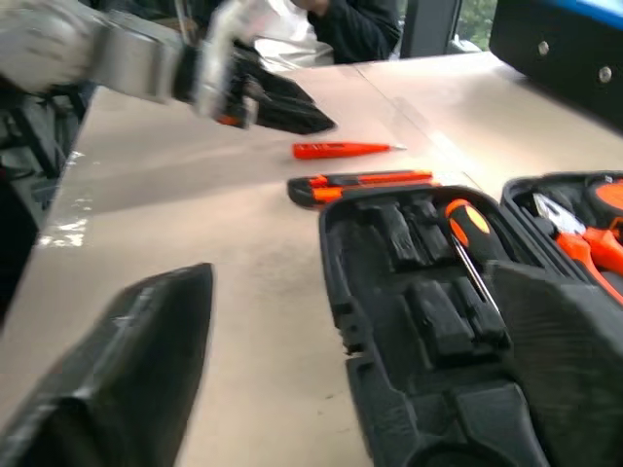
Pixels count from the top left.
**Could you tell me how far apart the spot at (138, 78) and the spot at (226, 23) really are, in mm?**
Around 79 mm, point to point.

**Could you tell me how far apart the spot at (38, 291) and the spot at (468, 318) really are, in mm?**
Around 283 mm, point to point.

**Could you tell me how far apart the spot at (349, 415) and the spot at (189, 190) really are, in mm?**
Around 237 mm, point to point.

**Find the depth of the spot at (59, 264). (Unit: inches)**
That's 11.0 in.

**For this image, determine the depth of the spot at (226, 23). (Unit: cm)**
The spot at (226, 23) sits about 28.8 cm away.

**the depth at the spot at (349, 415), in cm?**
Depth: 19.8 cm.

